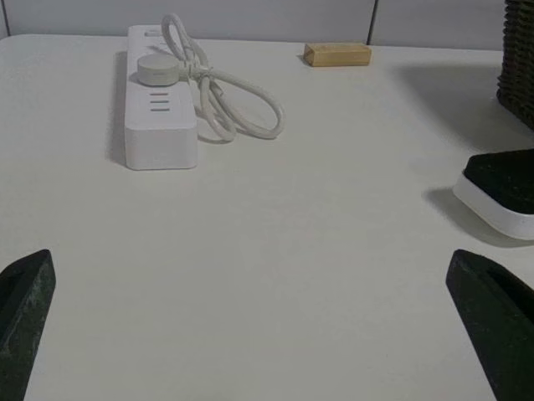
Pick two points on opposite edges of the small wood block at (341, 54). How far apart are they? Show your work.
Actual size ~ 6.6 cm
Opposite edges: (304, 54), (371, 54)
Size in the image = 371 - 304 = 67 px
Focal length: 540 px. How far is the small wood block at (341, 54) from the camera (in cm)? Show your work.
Distance = focal length * actual size / size in the image = 540 * 6.6 / 67 = 53.2 cm
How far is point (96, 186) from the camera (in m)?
0.361
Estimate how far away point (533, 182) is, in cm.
31.3
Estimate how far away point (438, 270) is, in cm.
30.4
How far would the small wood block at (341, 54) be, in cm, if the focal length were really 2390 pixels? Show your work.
Distance = focal length * actual size / size in the image = 2390 * 6.6 / 67 = 235.4 cm
